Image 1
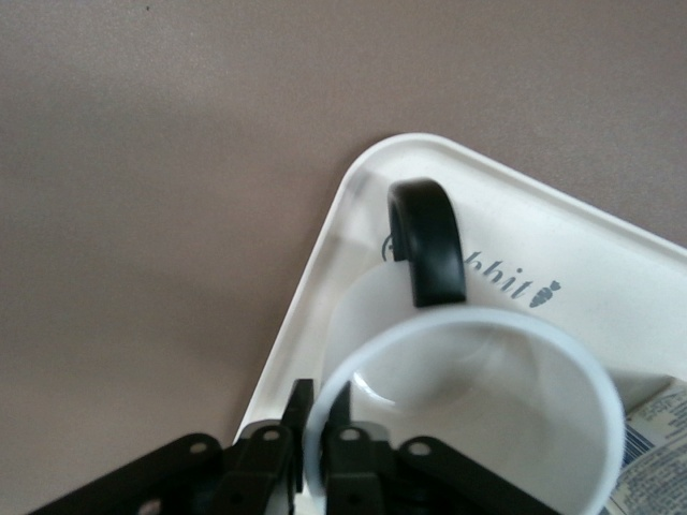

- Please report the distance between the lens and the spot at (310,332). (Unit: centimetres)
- Seen from the camera, the spot at (310,332) lies at a depth of 20.0 cm.
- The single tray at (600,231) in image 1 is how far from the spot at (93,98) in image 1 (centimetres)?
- A straight line from the spot at (93,98) in image 1 to the single tray at (600,231) in image 1 would be 23.3 cm long.
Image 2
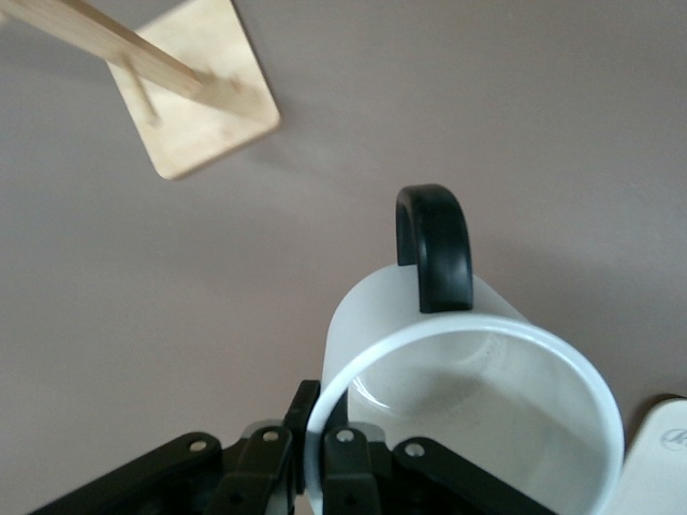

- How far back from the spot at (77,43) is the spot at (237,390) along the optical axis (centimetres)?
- Behind the spot at (77,43), at a greater camera distance, sits the spot at (237,390), by 21.4 cm.
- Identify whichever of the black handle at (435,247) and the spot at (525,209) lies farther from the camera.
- Of the pair the black handle at (435,247) and the spot at (525,209), the one farther out is the spot at (525,209).
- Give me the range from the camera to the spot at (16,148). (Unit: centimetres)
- The estimated depth of the spot at (16,148) from the camera is 51.3 cm.
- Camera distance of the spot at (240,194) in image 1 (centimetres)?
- The spot at (240,194) in image 1 sits 18.8 cm from the camera.
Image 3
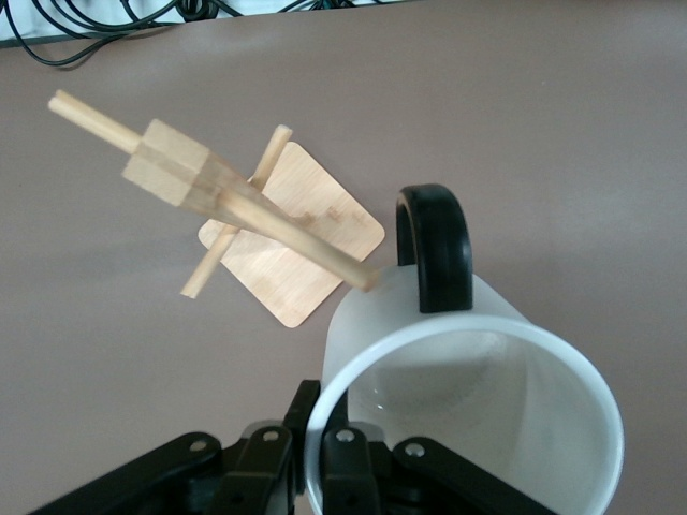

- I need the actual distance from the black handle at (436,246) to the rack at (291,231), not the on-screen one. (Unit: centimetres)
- Measured point to point, the black handle at (436,246) and the rack at (291,231) are 7.1 cm apart.
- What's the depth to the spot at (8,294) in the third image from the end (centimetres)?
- The range from the camera to the spot at (8,294) in the third image from the end is 20.1 cm.
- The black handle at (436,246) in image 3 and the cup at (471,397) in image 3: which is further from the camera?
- Between the black handle at (436,246) in image 3 and the cup at (471,397) in image 3, the greater distance from the camera belongs to the cup.
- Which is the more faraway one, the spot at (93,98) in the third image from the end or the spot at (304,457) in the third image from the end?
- Checking the spot at (93,98) in the third image from the end against the spot at (304,457) in the third image from the end, the farther from the camera turns out to be the spot at (93,98) in the third image from the end.
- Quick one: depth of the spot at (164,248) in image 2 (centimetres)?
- The spot at (164,248) in image 2 has a depth from the camera of 50.4 cm.
